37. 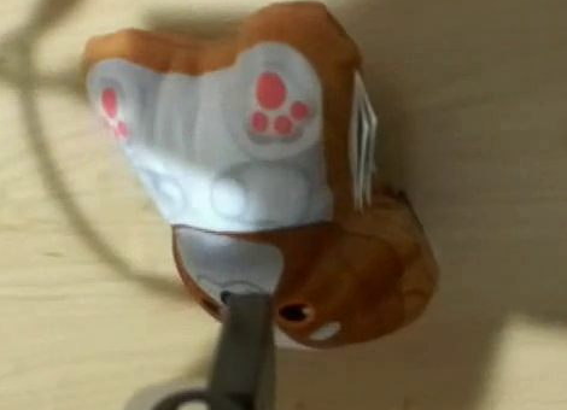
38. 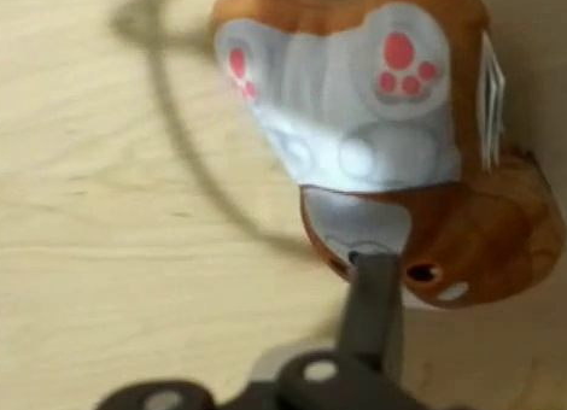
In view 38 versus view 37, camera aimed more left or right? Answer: left
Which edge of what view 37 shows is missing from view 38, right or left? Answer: right
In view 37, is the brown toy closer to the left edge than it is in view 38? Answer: yes
